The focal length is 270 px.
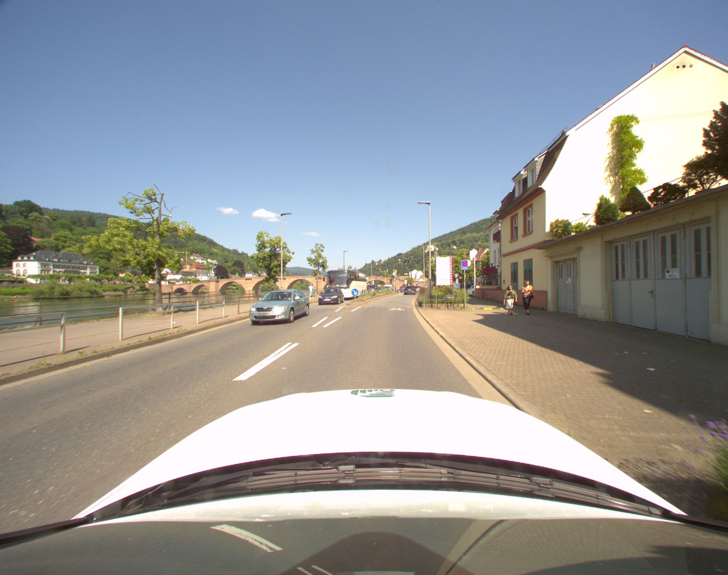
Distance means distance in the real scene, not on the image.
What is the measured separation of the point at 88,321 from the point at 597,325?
63.7 feet

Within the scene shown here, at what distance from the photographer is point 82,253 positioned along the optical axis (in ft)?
39.9

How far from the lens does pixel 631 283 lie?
964cm

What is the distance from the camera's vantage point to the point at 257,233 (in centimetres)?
2408

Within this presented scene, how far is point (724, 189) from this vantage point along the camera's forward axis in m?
6.08

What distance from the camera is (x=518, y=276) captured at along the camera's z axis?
770 inches

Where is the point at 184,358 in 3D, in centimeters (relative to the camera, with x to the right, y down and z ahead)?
(-409, 160, 604)

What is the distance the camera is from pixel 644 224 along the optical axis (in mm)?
8751

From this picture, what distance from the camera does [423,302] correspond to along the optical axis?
17727 millimetres

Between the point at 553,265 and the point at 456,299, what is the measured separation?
215 inches

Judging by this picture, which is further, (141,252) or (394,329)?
(141,252)

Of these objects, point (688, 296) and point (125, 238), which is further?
point (125, 238)

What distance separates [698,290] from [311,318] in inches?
514

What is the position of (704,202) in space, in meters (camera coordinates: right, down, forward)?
(8.44, -2.07, 6.85)

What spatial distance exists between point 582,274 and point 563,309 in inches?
114

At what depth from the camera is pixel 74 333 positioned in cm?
860

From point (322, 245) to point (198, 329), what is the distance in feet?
91.1

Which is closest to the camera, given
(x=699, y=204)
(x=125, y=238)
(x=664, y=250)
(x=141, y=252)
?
(x=699, y=204)

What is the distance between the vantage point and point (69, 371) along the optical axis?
5.37 meters

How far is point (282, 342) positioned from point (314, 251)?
1189 inches

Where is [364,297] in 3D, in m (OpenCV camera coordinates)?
(-0.42, 1.04, 25.48)

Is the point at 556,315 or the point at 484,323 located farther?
the point at 556,315

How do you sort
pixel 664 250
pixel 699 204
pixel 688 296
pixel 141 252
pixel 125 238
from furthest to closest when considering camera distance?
pixel 141 252 > pixel 125 238 > pixel 664 250 > pixel 688 296 > pixel 699 204
